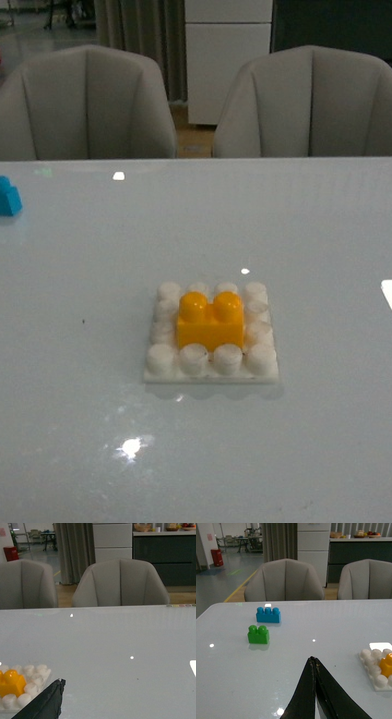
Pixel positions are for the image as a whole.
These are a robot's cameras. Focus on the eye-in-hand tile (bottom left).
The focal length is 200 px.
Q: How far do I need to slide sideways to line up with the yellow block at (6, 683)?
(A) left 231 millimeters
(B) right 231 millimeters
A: A
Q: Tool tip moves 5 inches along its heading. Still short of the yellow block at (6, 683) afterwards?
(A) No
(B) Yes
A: B
